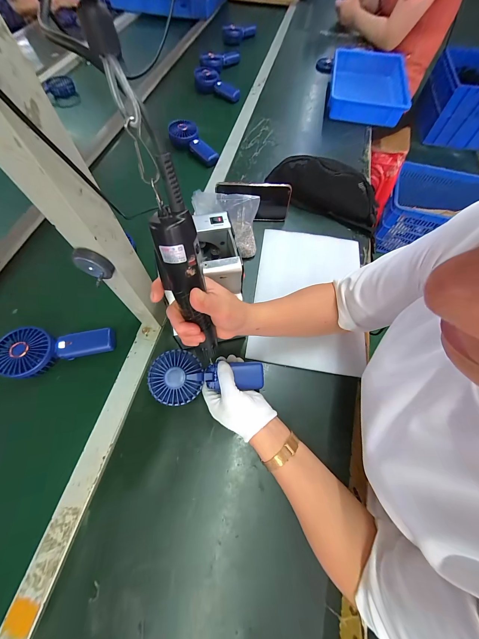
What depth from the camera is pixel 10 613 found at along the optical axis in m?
0.281

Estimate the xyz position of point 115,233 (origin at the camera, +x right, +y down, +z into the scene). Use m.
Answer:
(-0.139, -0.096, 0.258)

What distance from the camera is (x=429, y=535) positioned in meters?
0.178

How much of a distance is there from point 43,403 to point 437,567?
69.7 cm

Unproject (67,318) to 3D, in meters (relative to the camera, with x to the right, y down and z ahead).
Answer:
(-0.429, -0.003, 0.578)

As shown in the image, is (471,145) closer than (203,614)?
No

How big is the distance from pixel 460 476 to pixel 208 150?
80.1 cm

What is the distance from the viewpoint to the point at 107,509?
1.098 feet

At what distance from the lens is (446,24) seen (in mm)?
945

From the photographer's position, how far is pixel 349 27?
1043 mm

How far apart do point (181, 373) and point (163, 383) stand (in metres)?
0.029

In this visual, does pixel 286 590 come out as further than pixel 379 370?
Yes

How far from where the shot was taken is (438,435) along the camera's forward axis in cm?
18.9

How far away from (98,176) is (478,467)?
49.8 cm

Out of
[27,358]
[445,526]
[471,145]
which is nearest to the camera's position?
[445,526]

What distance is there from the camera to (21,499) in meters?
0.432

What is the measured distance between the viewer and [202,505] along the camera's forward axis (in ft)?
1.113

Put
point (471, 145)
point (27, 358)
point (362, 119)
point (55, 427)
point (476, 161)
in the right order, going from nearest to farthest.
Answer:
point (27, 358) → point (55, 427) → point (362, 119) → point (476, 161) → point (471, 145)

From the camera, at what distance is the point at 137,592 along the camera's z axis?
29.7cm

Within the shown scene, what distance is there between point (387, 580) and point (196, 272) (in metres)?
0.353

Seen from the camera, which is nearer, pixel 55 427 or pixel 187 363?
pixel 187 363

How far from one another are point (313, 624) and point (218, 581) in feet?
0.413

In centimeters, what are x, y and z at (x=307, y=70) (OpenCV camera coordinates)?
(27.4, -100.8, 93.4)
